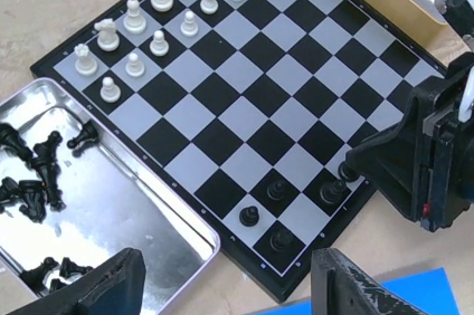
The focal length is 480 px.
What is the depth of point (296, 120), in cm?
42.1
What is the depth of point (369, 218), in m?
0.419
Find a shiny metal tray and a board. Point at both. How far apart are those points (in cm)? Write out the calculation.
Shiny metal tray: pixel (124, 212), depth ≈ 38.2 cm
Board: pixel (246, 111), depth ≈ 41.5 cm
Difference in the image plane ≈ 12.8 cm
Depth difference = 41.5 - 38.2 = 3.3 cm
Straight-line distance = √(difference in the image plane² + depth difference²) = √(12.8² + 3.3²) = 13.2 cm
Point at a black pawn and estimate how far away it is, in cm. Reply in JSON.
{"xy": [249, 212], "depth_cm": 37.4}
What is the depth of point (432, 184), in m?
0.286
